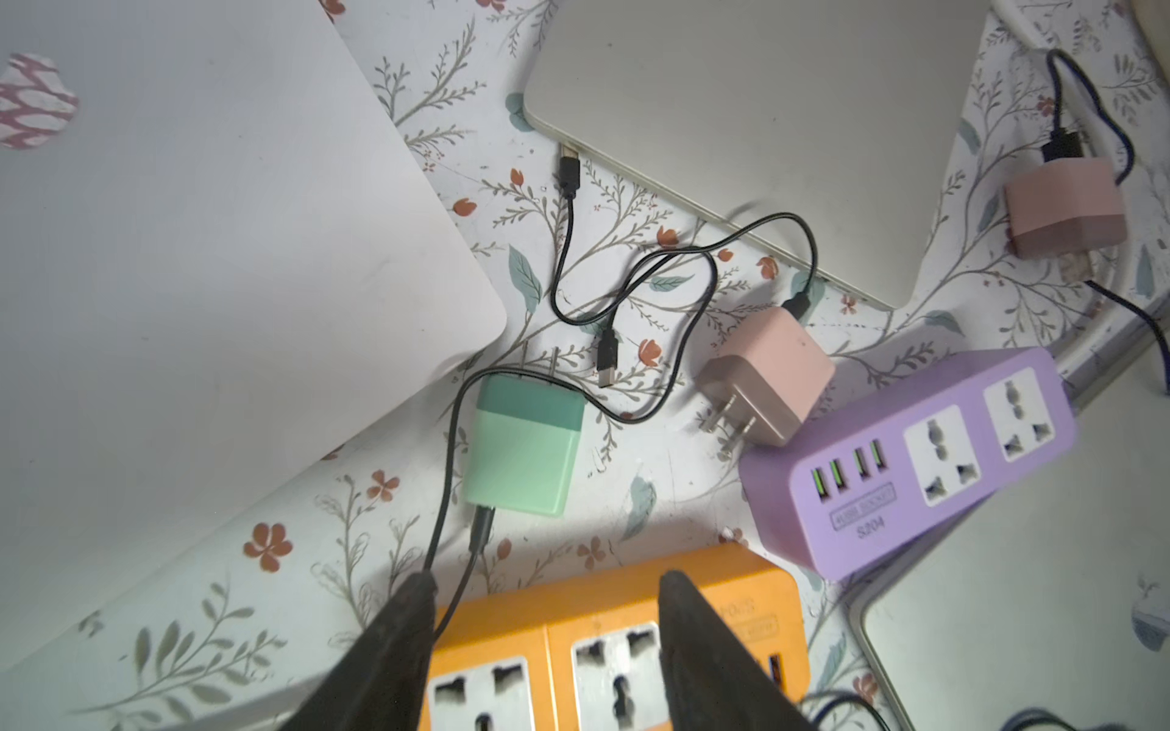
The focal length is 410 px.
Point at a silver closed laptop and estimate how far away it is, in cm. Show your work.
Position in the image: (760, 95)
Opposite edges: (539, 50), (948, 158)
Apparent span = √((948 − 539)² + (158 − 50)²) = 423 px
Actual span ≈ 20.3 cm
Depth = focal length × actual span ÷ apparent span = 410 × 20.3 ÷ 423 = 19.7 cm
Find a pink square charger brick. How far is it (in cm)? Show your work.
Position in the image: (765, 380)
Opposite edges: (727, 419), (809, 336)
Apparent span = √((809 − 727)² + (419 − 336)²) = 117 px
Actual span ≈ 4.8 cm
Depth = focal length × actual span ÷ apparent span = 410 × 4.8 ÷ 117 = 16.8 cm
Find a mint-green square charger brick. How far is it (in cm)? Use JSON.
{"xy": [522, 462], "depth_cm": 15.4}
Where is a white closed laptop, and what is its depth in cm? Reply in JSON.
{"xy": [189, 221], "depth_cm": 14.2}
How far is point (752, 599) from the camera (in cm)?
15.9
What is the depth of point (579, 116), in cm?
17.0
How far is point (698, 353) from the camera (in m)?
0.185
